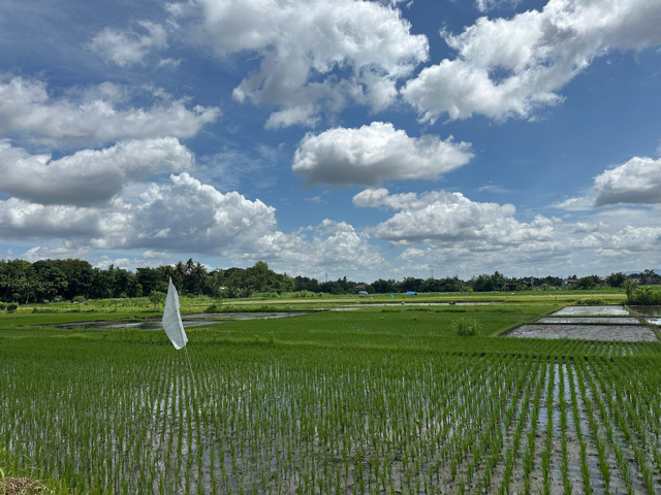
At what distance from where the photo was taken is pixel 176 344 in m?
7.23

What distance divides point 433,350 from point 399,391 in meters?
5.65

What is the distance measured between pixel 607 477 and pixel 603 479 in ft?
0.44

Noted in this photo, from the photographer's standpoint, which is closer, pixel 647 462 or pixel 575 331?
pixel 647 462

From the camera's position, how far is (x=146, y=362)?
1234 centimetres

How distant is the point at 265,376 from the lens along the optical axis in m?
9.98

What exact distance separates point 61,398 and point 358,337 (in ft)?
36.3

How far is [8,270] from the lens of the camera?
56531 mm

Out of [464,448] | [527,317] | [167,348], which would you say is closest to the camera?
[464,448]

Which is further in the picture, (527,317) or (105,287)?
(105,287)

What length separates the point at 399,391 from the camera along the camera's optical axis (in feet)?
27.0

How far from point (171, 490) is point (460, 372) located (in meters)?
7.35

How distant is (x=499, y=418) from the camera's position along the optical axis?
6.61 meters

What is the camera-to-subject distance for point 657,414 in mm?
6559

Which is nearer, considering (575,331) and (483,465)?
(483,465)

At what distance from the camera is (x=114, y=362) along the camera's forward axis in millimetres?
12414

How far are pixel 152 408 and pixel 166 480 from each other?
310cm

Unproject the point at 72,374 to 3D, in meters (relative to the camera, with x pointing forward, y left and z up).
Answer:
(10.50, 6.45, -3.19)

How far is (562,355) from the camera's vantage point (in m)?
12.4

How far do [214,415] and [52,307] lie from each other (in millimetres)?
50033

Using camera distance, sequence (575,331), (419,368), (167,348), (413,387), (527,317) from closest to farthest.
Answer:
(413,387)
(419,368)
(167,348)
(575,331)
(527,317)

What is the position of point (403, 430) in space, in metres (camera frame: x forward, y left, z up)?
(6.04, -1.05, -2.64)

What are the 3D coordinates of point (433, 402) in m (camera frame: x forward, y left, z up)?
(7.46, -1.83, -2.76)
